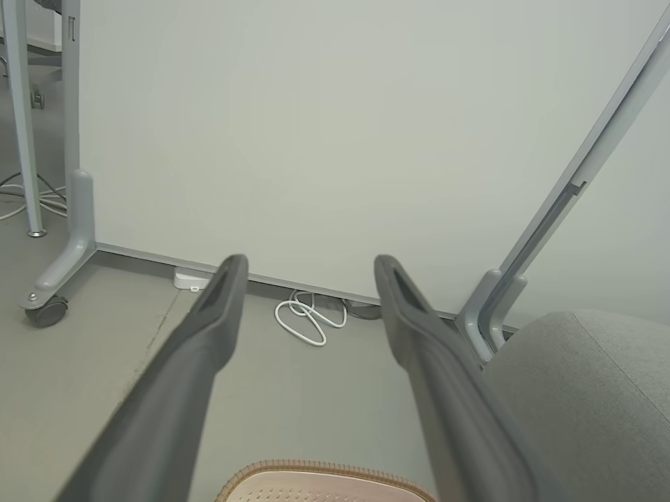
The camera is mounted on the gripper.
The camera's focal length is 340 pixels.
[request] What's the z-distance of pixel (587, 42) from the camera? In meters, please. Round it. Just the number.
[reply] 0.59
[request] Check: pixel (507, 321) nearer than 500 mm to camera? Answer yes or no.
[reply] No.
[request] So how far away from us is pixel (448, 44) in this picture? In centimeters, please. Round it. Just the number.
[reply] 58
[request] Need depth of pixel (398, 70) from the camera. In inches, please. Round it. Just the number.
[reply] 23
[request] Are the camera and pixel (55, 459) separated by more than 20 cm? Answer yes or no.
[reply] Yes.
